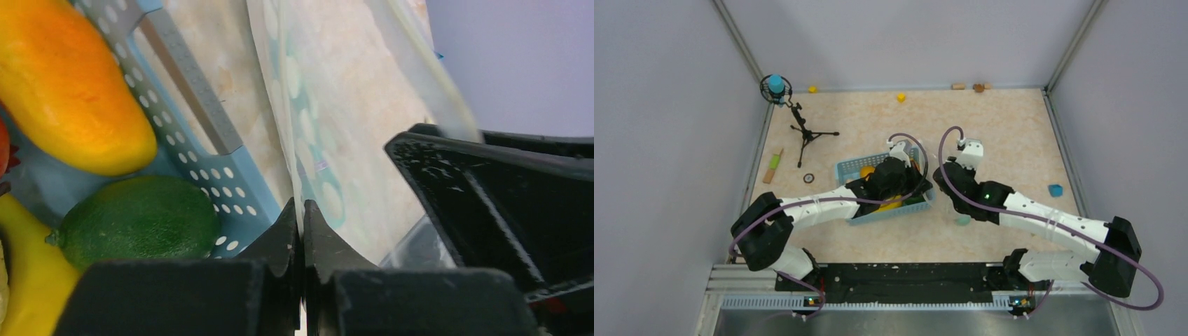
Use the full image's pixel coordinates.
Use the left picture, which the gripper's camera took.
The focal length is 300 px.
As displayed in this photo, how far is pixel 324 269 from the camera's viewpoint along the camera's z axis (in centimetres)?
7.0

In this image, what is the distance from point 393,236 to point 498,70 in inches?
13.89

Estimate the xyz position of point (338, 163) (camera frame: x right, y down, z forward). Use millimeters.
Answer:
(42, -5, 358)

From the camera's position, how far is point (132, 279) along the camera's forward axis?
33 millimetres

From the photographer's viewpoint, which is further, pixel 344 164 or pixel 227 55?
pixel 344 164

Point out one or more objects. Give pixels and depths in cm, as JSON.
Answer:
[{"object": "orange fruit", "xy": [71, 91], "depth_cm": 14.5}, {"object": "yellow banana", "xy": [27, 281], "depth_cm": 15.1}]

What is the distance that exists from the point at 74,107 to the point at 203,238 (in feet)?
0.312

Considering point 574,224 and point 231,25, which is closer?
point 574,224

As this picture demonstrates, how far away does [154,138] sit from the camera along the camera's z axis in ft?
0.617

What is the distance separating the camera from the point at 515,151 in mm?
115

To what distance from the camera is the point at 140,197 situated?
160 mm

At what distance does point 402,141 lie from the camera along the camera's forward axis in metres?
0.138

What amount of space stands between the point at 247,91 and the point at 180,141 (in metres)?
0.100

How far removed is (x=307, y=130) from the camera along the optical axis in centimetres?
32.6

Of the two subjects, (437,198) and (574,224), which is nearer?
(574,224)

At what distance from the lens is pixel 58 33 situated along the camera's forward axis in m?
0.143

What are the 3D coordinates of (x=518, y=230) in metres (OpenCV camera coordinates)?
(0.084, 0.025, 0.116)

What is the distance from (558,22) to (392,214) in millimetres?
381
